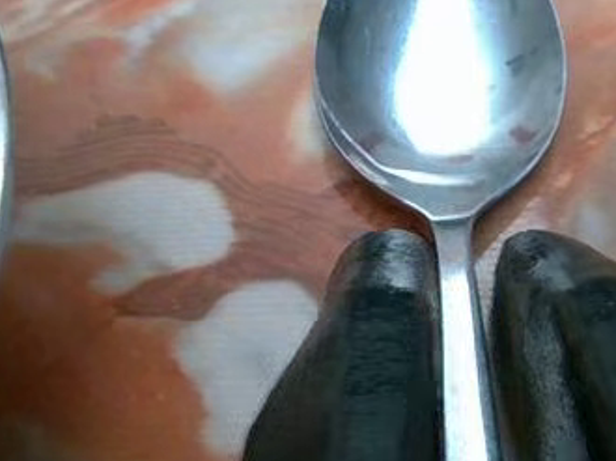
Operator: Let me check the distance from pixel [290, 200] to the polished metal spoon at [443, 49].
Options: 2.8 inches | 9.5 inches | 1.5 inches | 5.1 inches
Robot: 1.5 inches
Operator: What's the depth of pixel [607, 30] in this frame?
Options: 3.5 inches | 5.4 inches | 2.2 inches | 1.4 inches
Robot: 5.4 inches
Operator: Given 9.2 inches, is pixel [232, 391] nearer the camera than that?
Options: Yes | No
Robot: Yes
